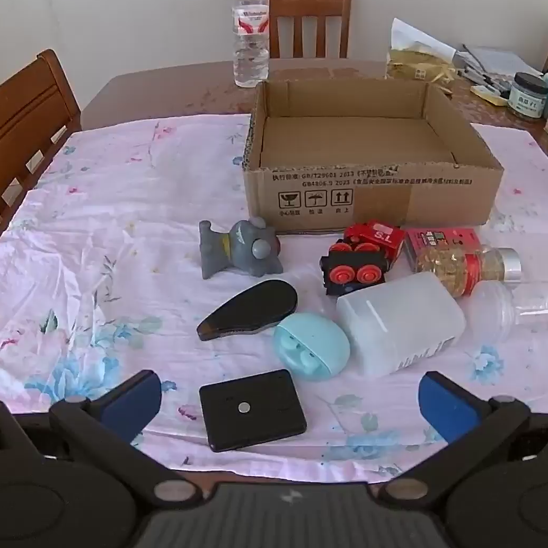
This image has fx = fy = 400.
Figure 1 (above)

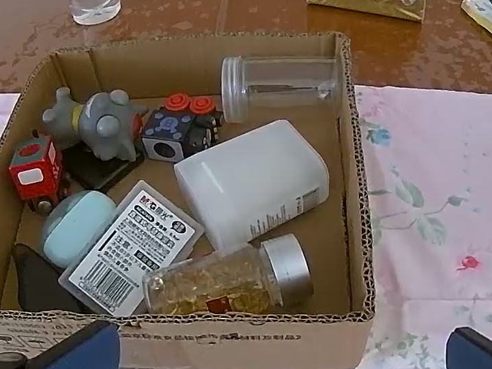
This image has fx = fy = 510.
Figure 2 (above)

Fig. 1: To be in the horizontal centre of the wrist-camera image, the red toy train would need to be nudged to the left.
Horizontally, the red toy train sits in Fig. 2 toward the left.
